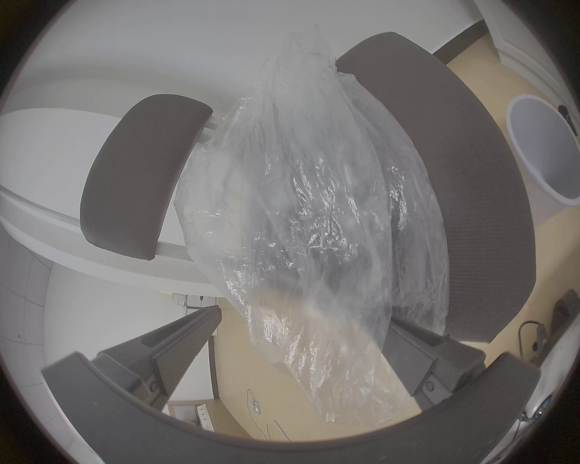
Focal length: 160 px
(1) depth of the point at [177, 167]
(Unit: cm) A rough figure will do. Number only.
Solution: 26
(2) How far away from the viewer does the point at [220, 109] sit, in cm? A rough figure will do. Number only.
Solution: 46
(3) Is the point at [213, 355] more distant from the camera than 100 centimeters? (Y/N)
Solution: Y.
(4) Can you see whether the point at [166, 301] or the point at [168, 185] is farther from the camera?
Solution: point at [166, 301]
